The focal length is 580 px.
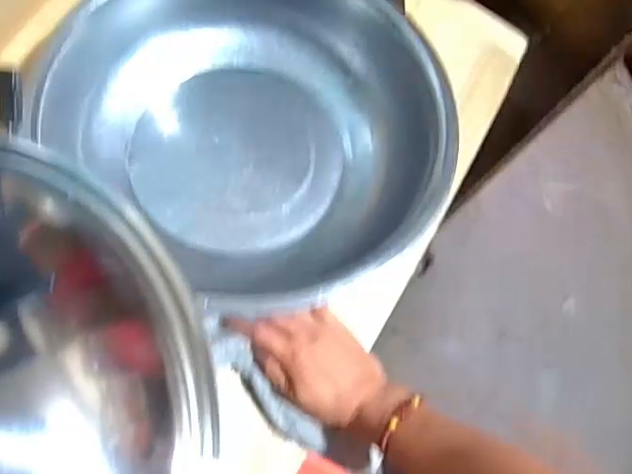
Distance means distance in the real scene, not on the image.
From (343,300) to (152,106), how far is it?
27.3cm

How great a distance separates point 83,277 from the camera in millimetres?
305

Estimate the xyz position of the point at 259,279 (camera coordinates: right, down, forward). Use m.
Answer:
(-0.051, 0.038, 0.514)

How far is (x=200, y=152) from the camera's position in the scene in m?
0.561

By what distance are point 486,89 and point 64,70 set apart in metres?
0.470

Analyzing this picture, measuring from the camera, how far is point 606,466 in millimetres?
1220

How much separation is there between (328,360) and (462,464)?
0.144 metres

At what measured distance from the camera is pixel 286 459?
0.473m

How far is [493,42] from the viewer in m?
0.689

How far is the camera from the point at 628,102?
1.785 meters

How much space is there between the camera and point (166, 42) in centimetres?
59.5

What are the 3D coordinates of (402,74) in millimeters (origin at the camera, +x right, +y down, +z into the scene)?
(82, -154, 528)

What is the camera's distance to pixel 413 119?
1.719 feet

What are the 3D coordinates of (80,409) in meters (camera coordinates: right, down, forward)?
(-0.114, 0.081, 0.254)

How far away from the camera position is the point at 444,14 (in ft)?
2.281
